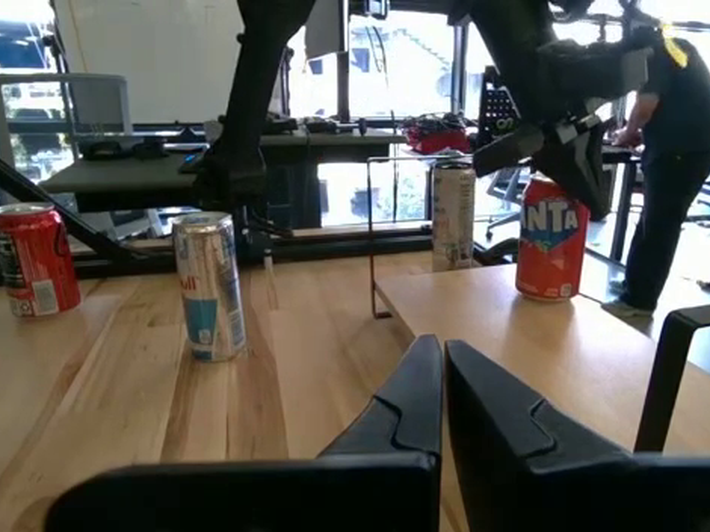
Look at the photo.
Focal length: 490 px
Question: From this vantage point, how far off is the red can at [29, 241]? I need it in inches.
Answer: 20.1 in, roughly.

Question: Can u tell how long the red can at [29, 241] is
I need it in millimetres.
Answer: Around 119 mm, longest side.

